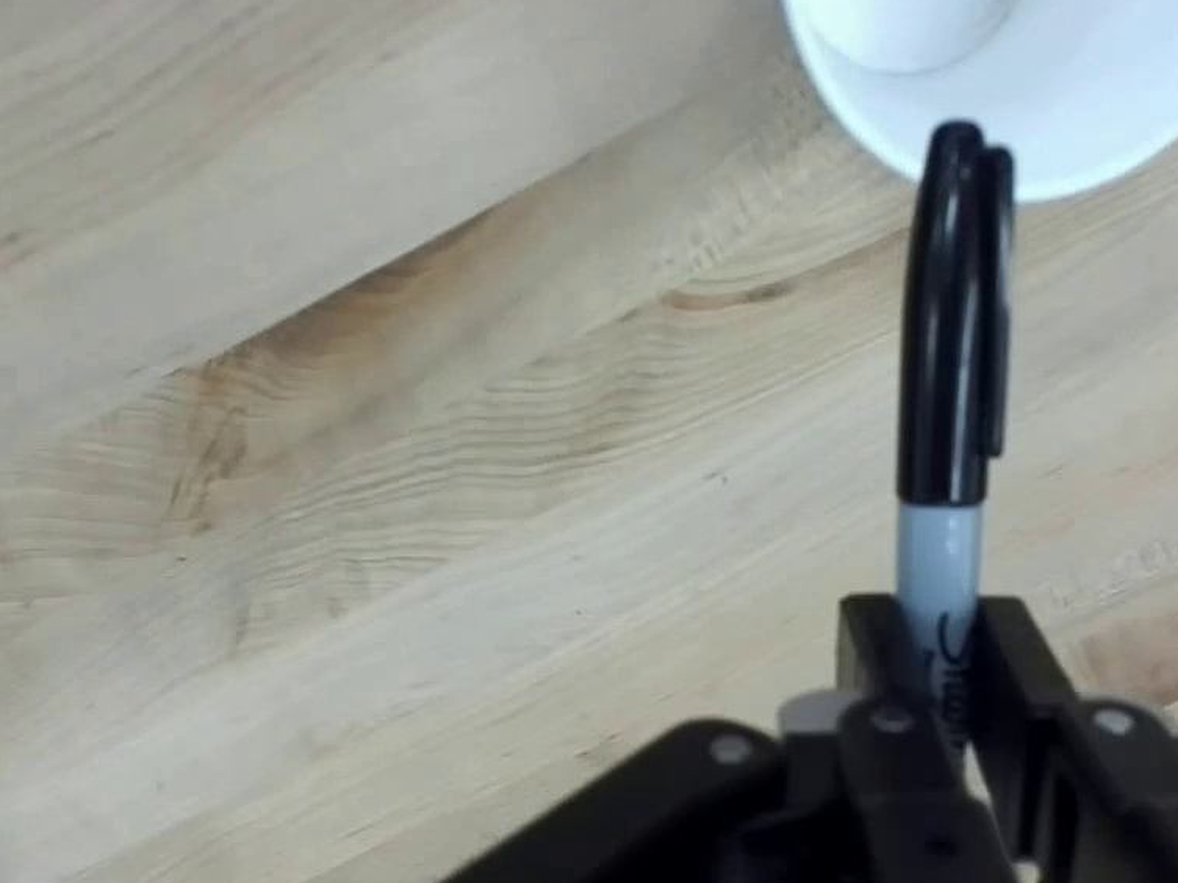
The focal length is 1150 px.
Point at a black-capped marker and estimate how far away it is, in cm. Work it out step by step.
Pixel: (940, 414)
Edges: (901, 416), (1005, 421)
Size in pixels = sqrt((1005 - 901)^2 + (421 - 416)^2) = 104 px
Actual size: about 1.4 cm
Depth = focal length * actual size / size in pixels = 1150 * 1.4 / 104 = 15.5 cm
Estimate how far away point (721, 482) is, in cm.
34.9
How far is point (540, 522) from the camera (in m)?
0.35
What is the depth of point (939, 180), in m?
0.15
